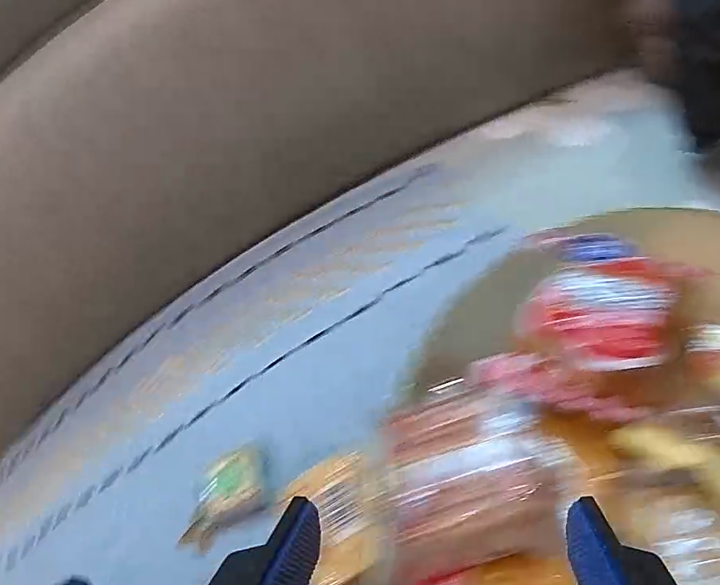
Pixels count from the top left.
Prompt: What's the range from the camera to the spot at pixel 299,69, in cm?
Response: approx. 44.4 cm

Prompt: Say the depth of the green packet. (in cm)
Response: approx. 30.5 cm

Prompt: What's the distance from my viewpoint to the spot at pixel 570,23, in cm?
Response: approx. 48.0 cm

